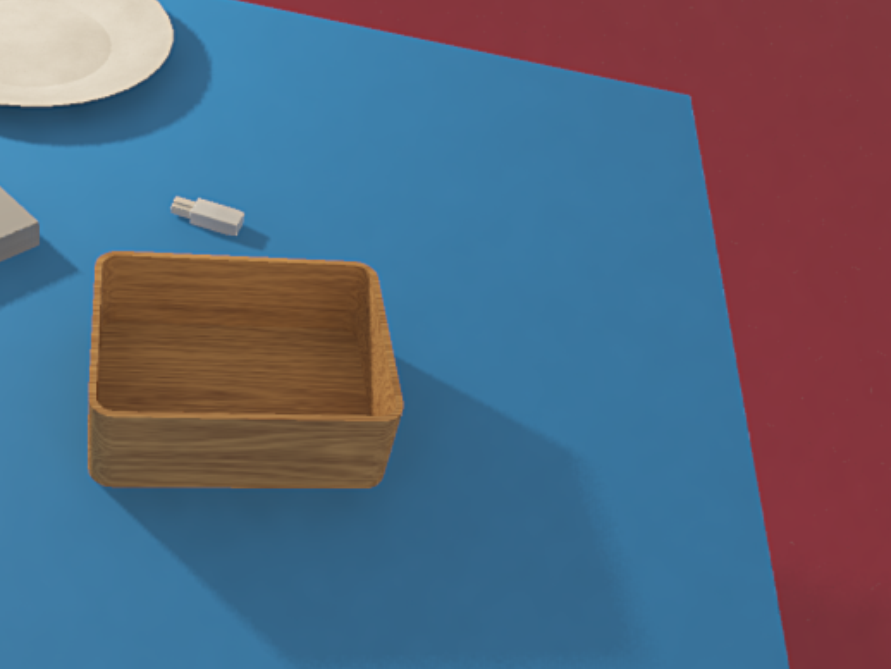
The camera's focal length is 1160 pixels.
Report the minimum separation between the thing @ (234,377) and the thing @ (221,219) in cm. approximately 9.0 cm
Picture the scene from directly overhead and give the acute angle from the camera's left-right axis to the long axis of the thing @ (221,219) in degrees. approximately 12°
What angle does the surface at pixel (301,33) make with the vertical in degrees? approximately 90°
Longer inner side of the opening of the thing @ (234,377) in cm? approximately 16.5 cm
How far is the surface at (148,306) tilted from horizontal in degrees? approximately 90°
